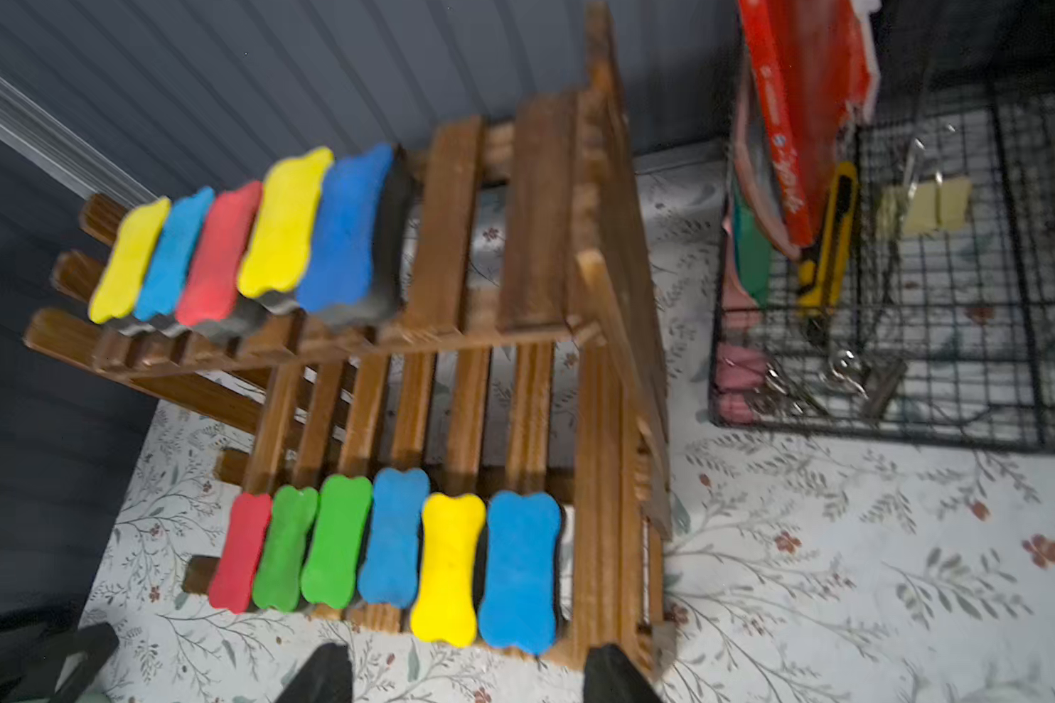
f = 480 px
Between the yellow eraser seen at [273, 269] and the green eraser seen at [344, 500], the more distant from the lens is the green eraser.
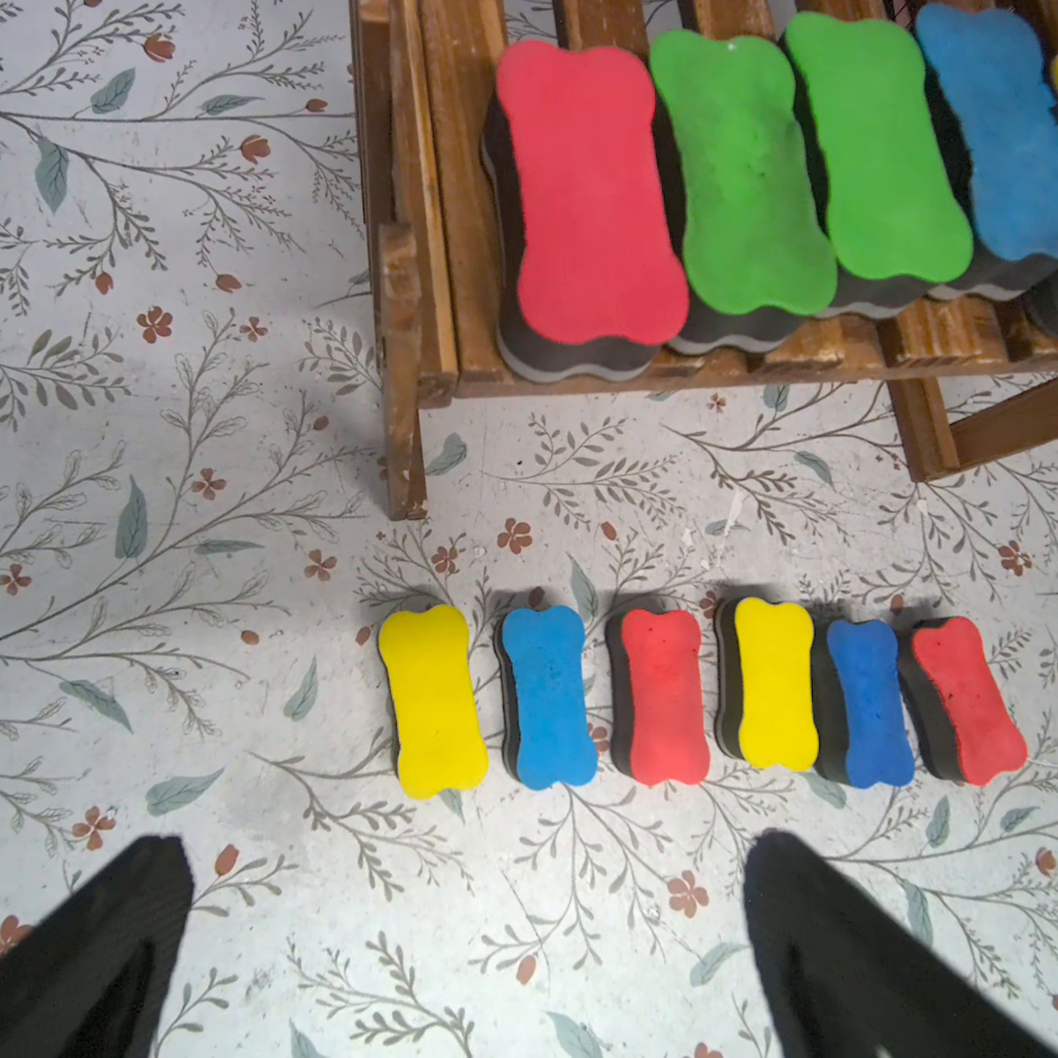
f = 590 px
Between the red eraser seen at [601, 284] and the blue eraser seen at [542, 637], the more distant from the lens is the blue eraser.
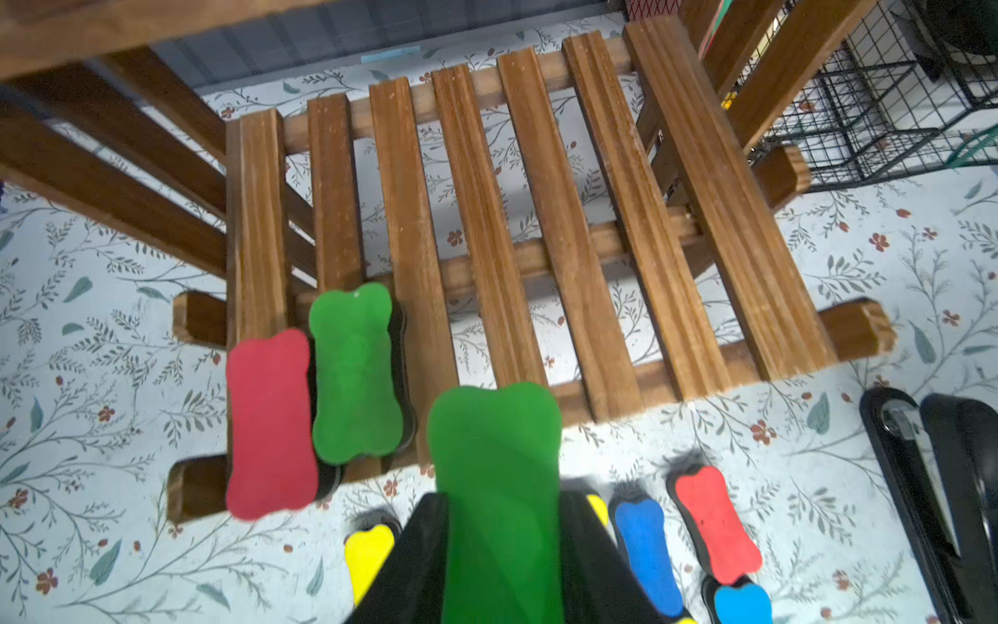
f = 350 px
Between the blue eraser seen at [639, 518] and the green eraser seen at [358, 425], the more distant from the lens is the blue eraser.
